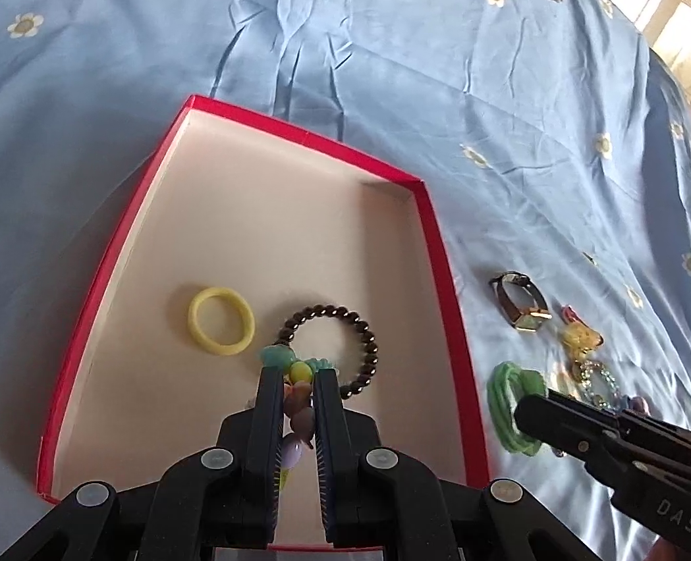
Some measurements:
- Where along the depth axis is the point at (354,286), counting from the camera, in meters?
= 0.271
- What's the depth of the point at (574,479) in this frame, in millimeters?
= 238
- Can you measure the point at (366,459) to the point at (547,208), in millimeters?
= 535
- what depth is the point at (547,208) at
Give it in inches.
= 20.3
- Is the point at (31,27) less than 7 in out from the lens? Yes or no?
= no
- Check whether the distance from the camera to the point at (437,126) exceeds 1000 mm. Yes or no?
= no
